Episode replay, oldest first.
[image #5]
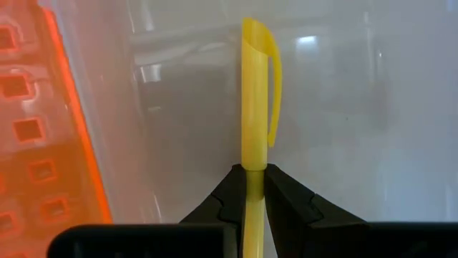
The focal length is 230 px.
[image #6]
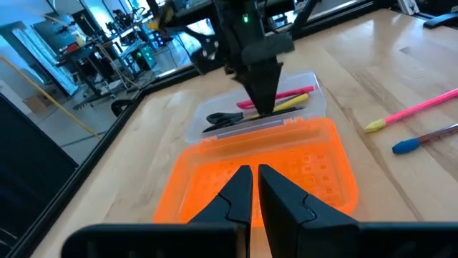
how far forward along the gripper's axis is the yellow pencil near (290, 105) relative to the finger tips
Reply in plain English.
Around 29.2cm to go.
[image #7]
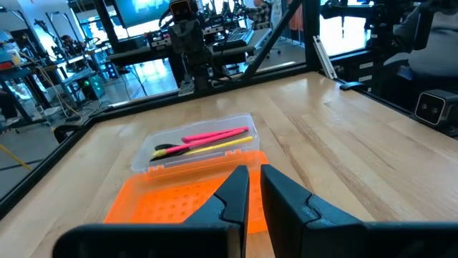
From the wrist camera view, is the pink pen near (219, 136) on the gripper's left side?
Yes.
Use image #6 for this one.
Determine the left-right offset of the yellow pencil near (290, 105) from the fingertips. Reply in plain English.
Estimate: 9.1cm right.
